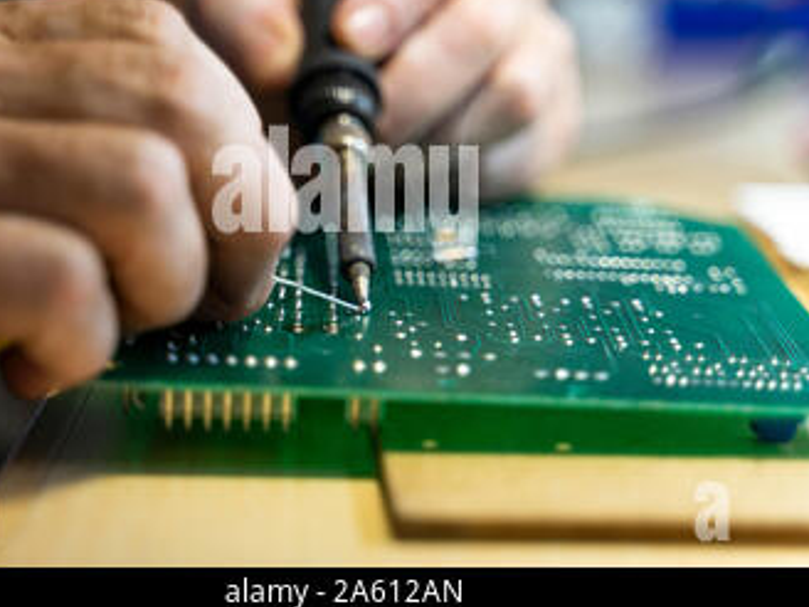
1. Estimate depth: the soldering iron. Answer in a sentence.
The depth at the soldering iron is 43.7 cm.
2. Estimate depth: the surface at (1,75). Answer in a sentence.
The depth at the surface at (1,75) is 34.1 cm.
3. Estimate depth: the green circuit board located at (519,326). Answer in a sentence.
The depth at the green circuit board located at (519,326) is 37.5 cm.
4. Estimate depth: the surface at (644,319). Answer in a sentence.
The depth at the surface at (644,319) is 38.2 cm.
